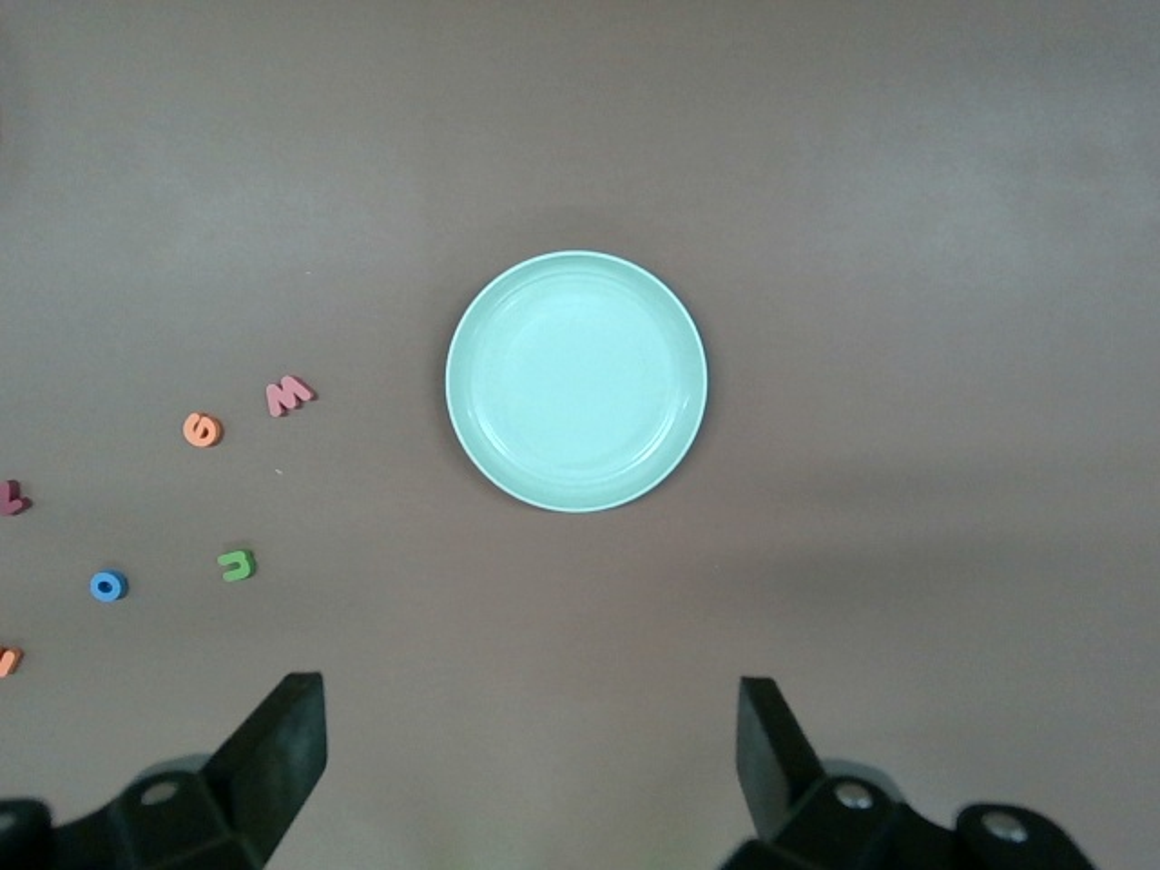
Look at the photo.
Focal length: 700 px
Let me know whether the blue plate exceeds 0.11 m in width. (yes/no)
Yes

